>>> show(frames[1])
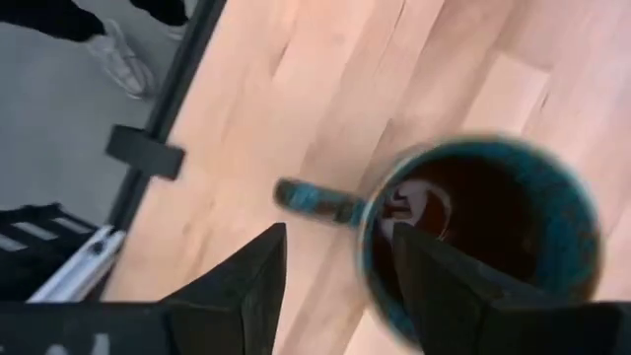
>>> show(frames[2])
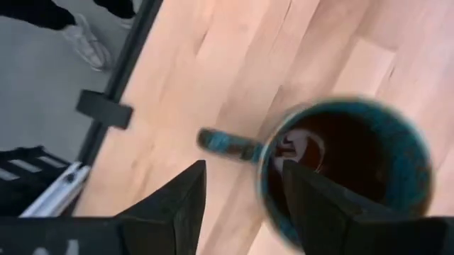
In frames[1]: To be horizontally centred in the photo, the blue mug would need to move left.
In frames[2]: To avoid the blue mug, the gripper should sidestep left.
